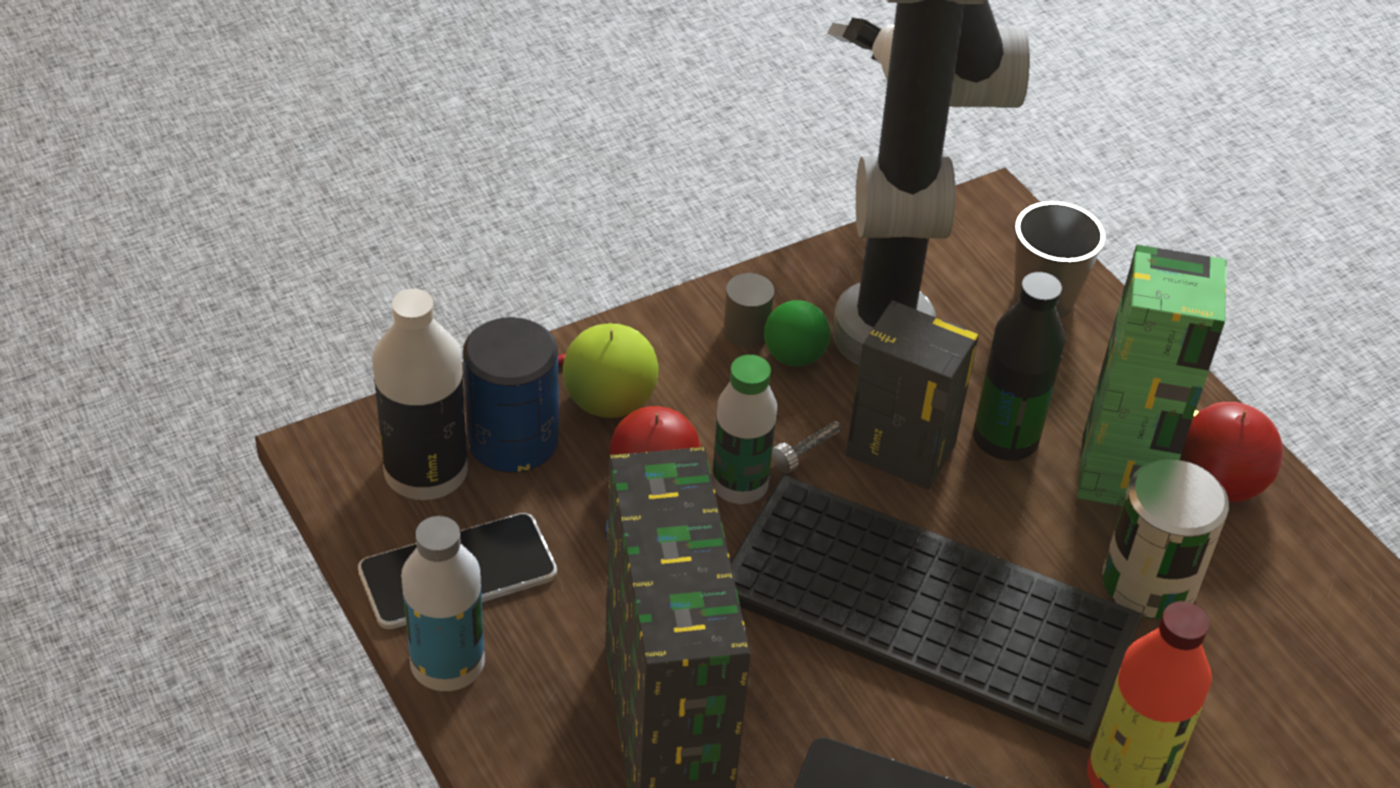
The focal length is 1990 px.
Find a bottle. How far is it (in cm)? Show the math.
Location: (443, 608)
Endpoints: (404, 605), (481, 601)
Size in the image = sqrt((481 - 404)^2 + (605 - 601)^2) = 77 px
True size: about 5.3 cm
Depth = focal length * true size / size in the image = 1990 * 5.3 / 77 = 137.0 cm
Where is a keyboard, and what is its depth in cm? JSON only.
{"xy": [934, 609], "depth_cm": 150.7}
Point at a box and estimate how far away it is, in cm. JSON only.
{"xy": [673, 623], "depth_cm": 123.9}
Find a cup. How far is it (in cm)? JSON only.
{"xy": [1057, 248], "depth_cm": 176.3}
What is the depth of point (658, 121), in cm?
286.4
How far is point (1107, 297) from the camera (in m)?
1.777
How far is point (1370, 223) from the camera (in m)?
2.785
